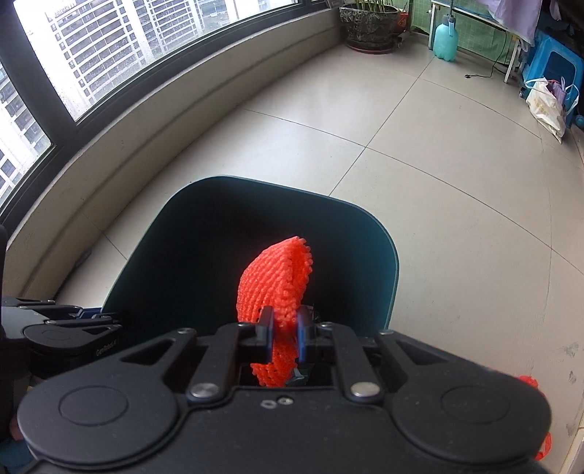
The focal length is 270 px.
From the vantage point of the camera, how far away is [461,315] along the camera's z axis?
41.8 centimetres

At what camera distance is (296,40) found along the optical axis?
2.785 feet

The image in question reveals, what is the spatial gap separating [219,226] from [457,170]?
2.017ft

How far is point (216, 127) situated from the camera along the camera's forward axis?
75.4 cm

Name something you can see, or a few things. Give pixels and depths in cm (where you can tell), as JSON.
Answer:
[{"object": "orange foam net sleeve", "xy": [276, 282]}, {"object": "teal sprayer", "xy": [445, 39]}, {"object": "curved window ledge", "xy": [145, 120]}, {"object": "blue stool", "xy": [550, 65]}, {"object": "white bag", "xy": [548, 106]}, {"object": "plant pot", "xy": [369, 24], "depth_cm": 86.3}]

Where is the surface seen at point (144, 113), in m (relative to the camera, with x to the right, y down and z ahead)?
(-0.363, -0.345, 0.557)

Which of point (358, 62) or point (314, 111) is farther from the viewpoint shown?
point (358, 62)

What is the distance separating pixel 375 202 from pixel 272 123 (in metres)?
0.392

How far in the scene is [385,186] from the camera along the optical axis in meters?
0.577

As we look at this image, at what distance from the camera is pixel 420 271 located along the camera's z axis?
0.471 meters

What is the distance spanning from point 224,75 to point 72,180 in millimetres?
537

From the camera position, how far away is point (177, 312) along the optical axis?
313 millimetres

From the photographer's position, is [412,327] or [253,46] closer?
[412,327]

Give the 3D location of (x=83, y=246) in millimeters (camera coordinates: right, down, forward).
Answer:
(-537, -8, 564)

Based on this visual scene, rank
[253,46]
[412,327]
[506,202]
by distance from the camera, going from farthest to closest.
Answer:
[253,46] → [506,202] → [412,327]

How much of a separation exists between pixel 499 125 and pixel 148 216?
3.813 ft

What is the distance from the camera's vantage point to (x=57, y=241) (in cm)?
48.9

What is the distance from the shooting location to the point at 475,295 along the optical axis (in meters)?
0.431
